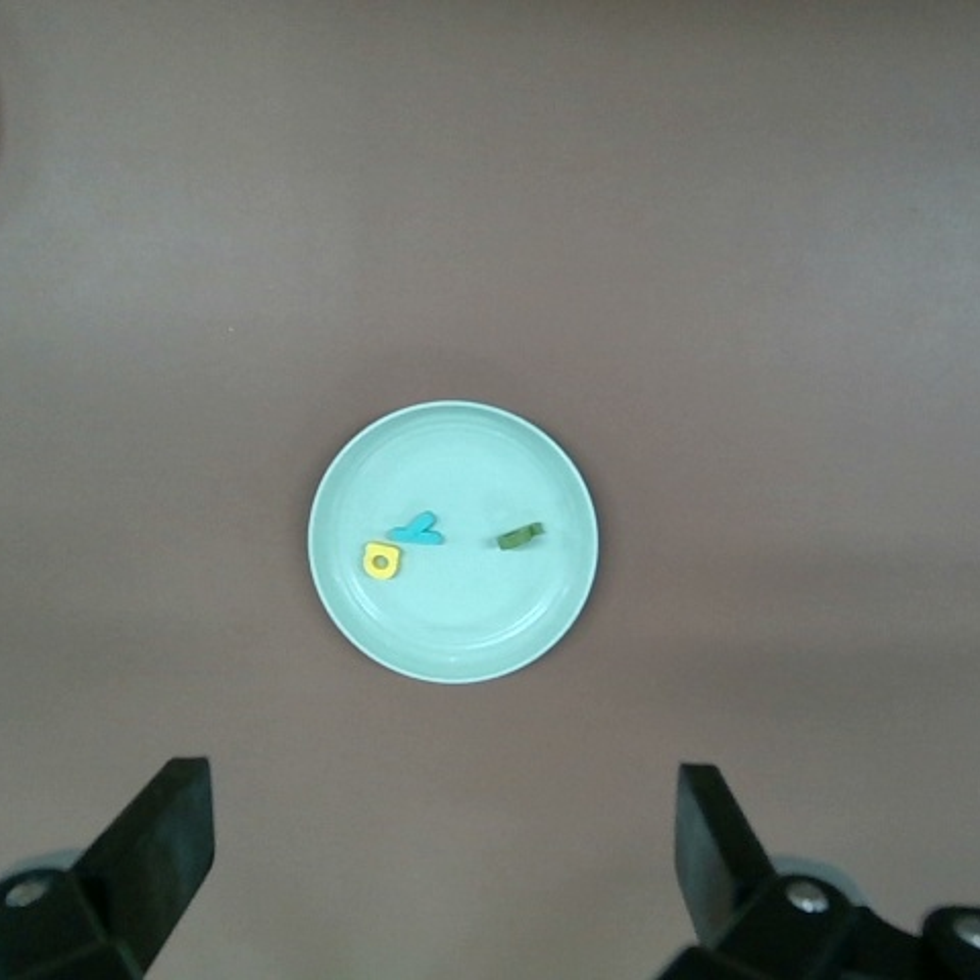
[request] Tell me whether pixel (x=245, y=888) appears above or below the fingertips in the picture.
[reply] Below.
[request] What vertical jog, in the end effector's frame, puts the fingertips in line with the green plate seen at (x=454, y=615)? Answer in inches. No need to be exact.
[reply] Down by 3in.
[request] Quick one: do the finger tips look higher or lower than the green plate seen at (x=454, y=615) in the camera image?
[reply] Lower.
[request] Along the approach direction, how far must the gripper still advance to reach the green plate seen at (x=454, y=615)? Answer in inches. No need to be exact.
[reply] Roughly 16in.
